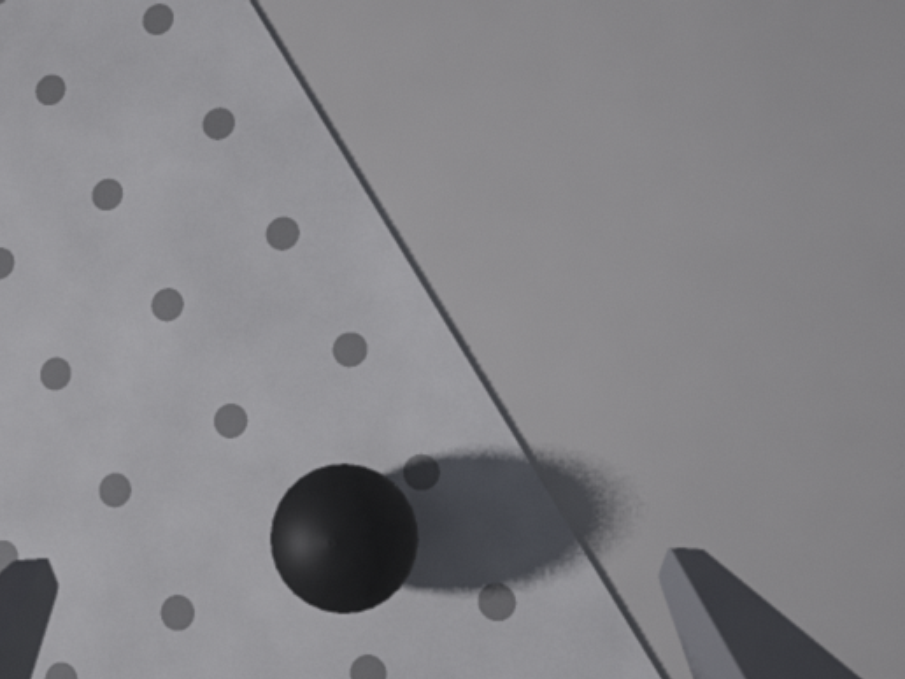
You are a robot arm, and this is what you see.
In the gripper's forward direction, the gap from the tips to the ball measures 5.1 cm.
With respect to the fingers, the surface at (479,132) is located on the right.
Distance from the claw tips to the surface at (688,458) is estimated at 13.8 cm.
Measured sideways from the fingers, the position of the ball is 0.2 cm to the left.
